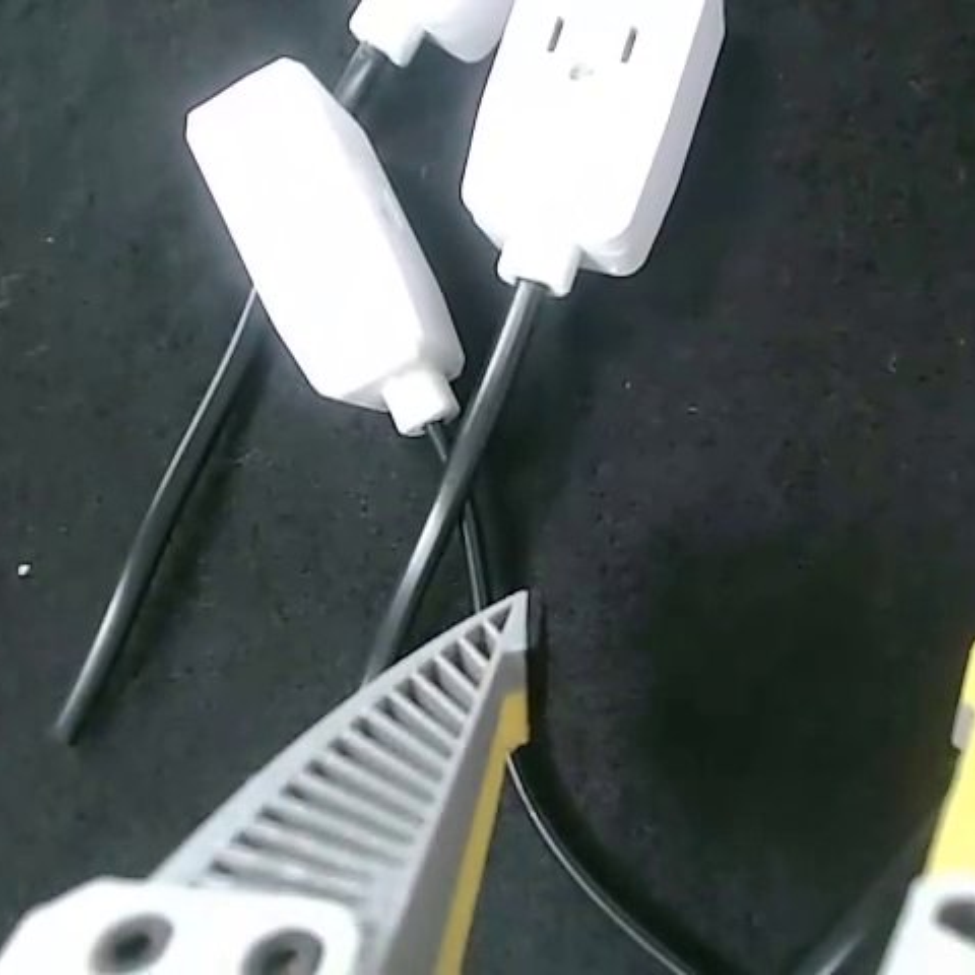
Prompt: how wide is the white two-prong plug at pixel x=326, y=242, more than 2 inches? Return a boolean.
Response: false

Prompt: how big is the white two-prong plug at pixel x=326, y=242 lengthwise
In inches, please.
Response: 2.3 inches

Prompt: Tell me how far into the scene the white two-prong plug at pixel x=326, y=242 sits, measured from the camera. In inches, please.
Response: 5.4 inches

